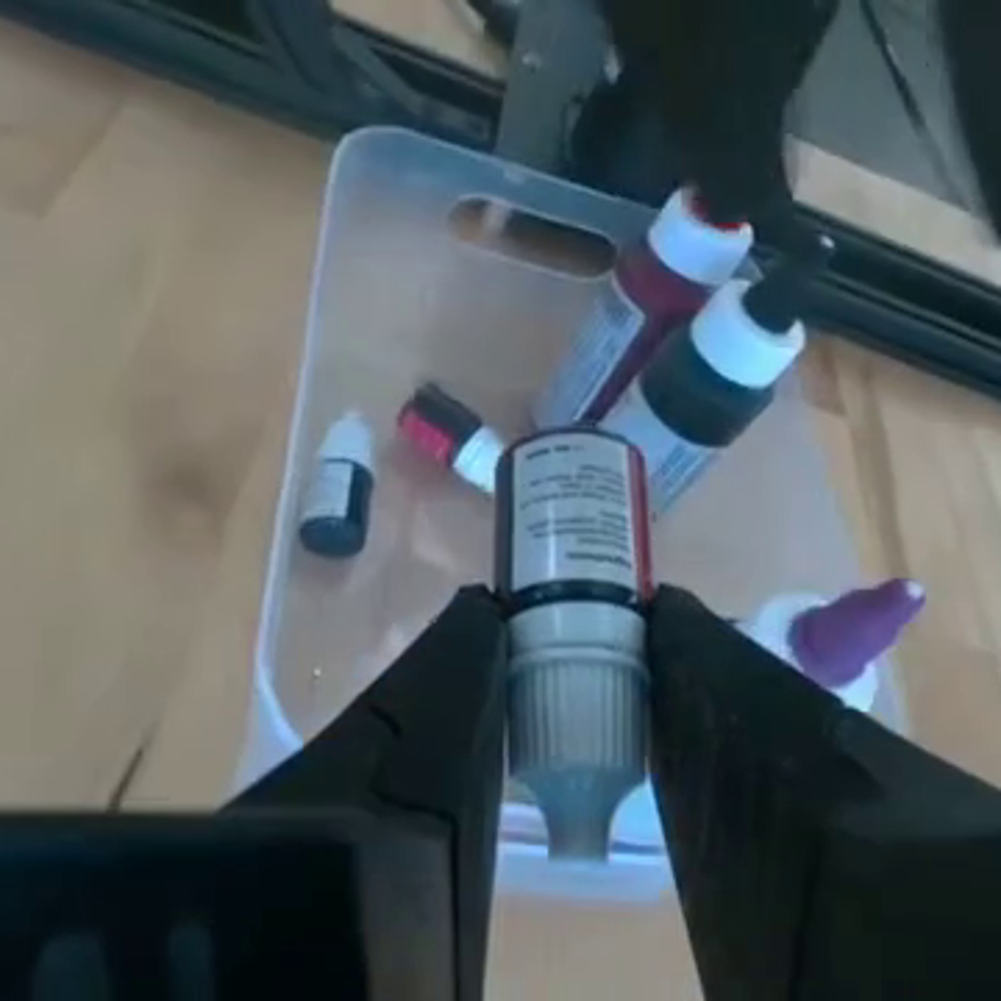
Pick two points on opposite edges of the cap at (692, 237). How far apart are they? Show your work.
Actual span ~ 2.7 cm
Edge pixels: (658, 219), (739, 263)
Span in pixels = sqrt((739 - 658)**2 + (263 - 219)**2) = 92 px
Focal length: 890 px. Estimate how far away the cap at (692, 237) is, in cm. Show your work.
Distance = focal length * actual span / span in pixels = 890 * 2.7 / 92 = 26.1 cm
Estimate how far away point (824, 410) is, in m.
0.395
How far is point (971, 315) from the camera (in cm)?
46.8
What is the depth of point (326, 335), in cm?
31.5
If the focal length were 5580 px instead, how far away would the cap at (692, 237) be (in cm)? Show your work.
Distance = focal length * actual span / span in pixels = 5580 * 2.7 / 92 = 163.8 cm
